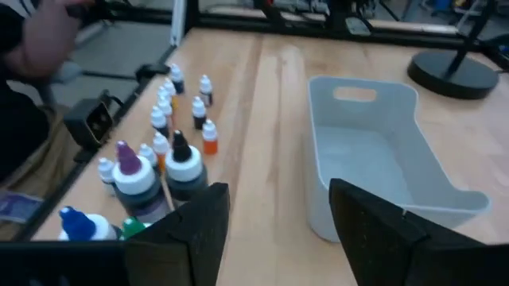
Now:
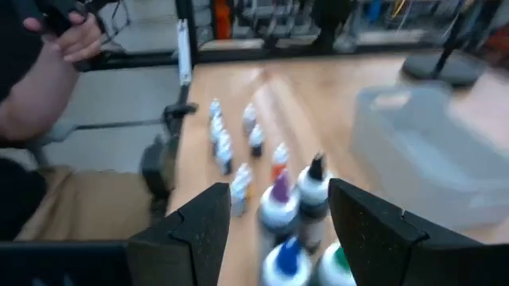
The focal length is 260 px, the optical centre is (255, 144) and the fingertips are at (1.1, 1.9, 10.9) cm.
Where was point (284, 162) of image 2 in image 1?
[213, 139]
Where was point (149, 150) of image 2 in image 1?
[84, 101]
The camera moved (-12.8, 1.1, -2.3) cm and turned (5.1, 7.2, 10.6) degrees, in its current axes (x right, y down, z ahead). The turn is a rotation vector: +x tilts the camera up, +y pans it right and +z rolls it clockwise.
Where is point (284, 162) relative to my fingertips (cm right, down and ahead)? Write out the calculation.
Match in image 1: (213, 139)
Lens distortion: small
Without the rotation = (213, 139) rotated by (-5.1, -7.2, -10.6) degrees = (181, 173)
Shift in x = 181 - 284 = -103 px
Pixels from centre = 181 - 255 = -74 px
Depth = (focal length · move right - pixels from centre · move ahead) / shift = (260 · (-12.8) - (-74) · (-2.3)) / (-103) = (-3328 - 170.2) / (-103) = -3498.2 / (-103) = 34.0 cm
Right of the camera = (x - centre x) · depth / focal length = (284 - 255) · 34.0 / 260 = 3.8 cm
Down from the camera = (y - centre y) · depth / focal length = (162 - 144) · 34.0 / 260 = 2.4 cm
Offset = (right, down, depth) - fingertips = (3.8, 2.4, 34.0) - (1.1, 1.9, 10.9) = (2.7, 0.5, 23.1) cm
Would the fingertips close on that exact spot? no
